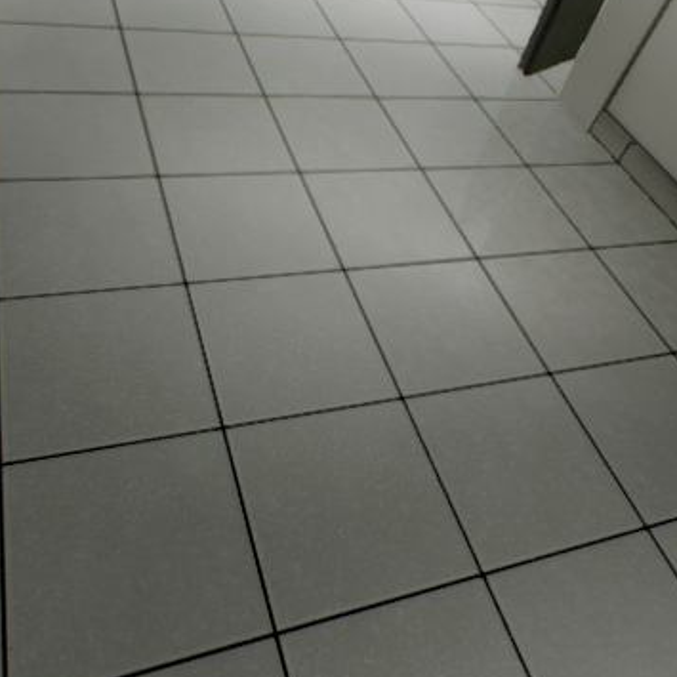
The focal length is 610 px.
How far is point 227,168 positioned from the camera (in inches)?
85.4

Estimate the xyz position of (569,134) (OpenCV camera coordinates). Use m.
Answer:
(1.04, -0.92, 2.87)

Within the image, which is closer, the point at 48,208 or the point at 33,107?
the point at 48,208

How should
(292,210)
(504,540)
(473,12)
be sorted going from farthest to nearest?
1. (473,12)
2. (292,210)
3. (504,540)

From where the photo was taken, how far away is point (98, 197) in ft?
6.34

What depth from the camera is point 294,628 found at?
1231mm

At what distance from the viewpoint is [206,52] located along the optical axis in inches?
104

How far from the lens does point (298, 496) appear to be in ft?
4.67

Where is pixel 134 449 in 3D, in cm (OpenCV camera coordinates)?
(-48, 26, 141)

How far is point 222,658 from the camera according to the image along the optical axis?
1.16 metres

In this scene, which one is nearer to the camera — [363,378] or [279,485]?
[279,485]

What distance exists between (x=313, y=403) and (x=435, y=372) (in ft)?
1.28

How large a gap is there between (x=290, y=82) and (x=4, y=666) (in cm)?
233

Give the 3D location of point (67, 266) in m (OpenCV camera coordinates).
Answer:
(-0.77, -0.20, 1.73)

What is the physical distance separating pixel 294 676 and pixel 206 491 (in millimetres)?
437

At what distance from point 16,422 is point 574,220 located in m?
2.07

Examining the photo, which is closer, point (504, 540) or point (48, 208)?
point (504, 540)

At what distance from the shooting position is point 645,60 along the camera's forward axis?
263 cm

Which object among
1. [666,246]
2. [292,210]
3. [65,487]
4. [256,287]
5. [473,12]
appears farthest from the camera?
[473,12]

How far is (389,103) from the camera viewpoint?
8.87 feet

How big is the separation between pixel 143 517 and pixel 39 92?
1700 mm

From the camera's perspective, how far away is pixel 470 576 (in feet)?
4.56

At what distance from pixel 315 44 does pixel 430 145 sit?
828 millimetres
